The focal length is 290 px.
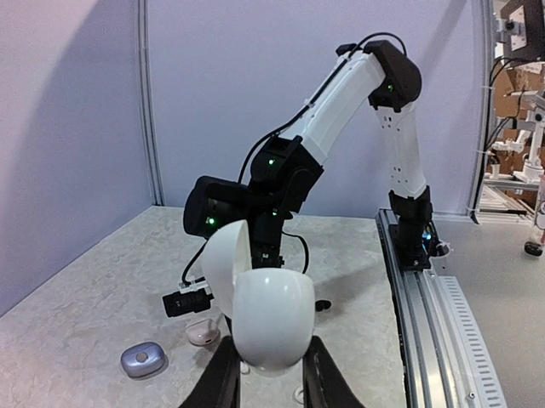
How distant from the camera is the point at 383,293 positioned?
0.47 metres

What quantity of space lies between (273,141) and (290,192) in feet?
0.25

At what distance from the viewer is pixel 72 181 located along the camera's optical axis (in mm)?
603

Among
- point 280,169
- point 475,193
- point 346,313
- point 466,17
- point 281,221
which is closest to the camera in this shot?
point 280,169

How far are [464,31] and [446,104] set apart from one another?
0.22 m

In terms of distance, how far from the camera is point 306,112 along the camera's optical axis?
366 mm

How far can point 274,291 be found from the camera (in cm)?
7.2

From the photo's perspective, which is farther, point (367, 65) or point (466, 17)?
point (466, 17)

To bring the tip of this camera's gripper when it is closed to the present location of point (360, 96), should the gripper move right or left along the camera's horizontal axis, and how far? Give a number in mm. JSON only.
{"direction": "right", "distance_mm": 126}

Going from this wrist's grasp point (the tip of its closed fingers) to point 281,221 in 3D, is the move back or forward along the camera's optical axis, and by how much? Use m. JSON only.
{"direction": "forward", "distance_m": 0.263}

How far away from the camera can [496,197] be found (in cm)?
85.5

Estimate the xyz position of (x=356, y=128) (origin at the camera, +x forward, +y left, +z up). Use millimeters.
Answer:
(746, -233, 193)

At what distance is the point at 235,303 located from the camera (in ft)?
0.24

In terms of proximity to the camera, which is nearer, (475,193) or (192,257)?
(192,257)

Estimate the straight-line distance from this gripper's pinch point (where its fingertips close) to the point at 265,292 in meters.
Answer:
0.04

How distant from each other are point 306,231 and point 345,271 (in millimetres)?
190

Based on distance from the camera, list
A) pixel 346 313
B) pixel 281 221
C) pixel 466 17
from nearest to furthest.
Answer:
pixel 281 221, pixel 346 313, pixel 466 17

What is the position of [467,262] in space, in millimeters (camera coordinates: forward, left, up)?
(523, -429, -136)

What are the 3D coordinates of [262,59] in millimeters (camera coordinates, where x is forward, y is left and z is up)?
(740, 21, 392)

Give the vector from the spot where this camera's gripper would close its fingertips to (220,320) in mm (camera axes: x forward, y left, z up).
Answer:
(337, 79, -140)

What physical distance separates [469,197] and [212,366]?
2.920 feet

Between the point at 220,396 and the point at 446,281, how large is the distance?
1.815 feet

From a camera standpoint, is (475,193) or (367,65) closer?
(367,65)

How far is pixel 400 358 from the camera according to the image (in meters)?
0.33

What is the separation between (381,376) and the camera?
0.31 m

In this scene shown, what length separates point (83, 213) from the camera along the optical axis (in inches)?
25.19

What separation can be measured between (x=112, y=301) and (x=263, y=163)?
383 millimetres
